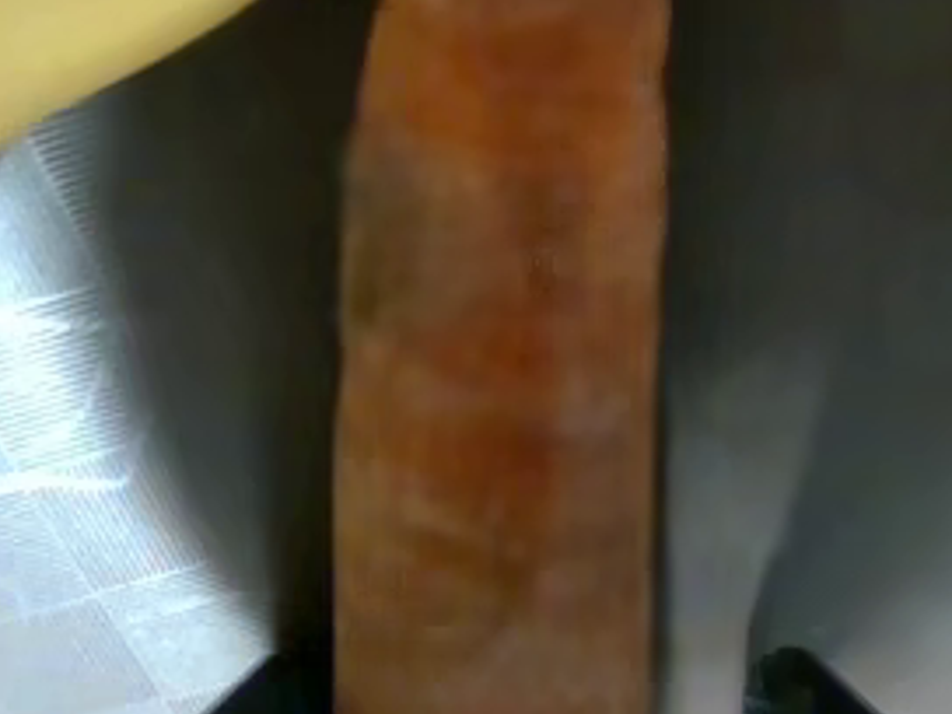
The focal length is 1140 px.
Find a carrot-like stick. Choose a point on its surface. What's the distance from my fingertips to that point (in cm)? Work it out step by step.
Where the fingertips would meet: at (514, 709), depth ~ 9.5 cm
Carrot-like stick: at (505, 159), depth ~ 6.3 cm
Ahead = object depth - fingertip depth = 6.3 - 9.5 = -3.2 cm
Right of the fingertips ~ 0.0 cm
Down from the fingertips ~ -4.2 cm
Distance = sqrt(ahead**2 + right**2 + down**2) = sqrt((-3.2)**2 + 0.0**2 + (-4.2)**2) = 5.3 cm
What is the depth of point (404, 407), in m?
0.07
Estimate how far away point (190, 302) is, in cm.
7.8
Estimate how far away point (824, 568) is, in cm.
9.5
